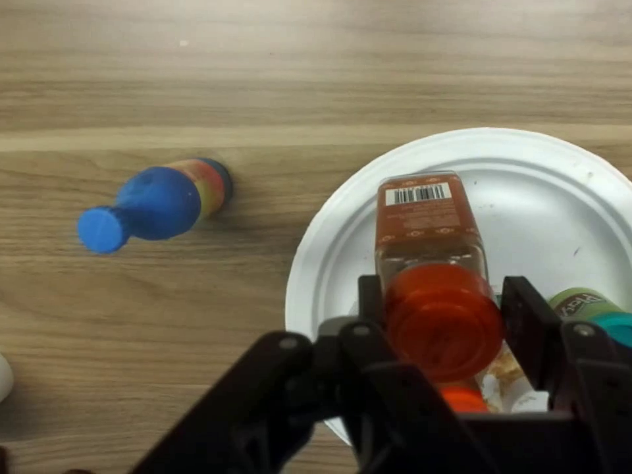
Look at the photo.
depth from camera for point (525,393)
~19.2 centimetres
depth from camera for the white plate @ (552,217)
~25.9 centimetres
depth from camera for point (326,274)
~27.3 centimetres
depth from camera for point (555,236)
~26.2 centimetres
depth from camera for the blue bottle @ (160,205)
~20.8 centimetres
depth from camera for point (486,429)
~9.0 centimetres
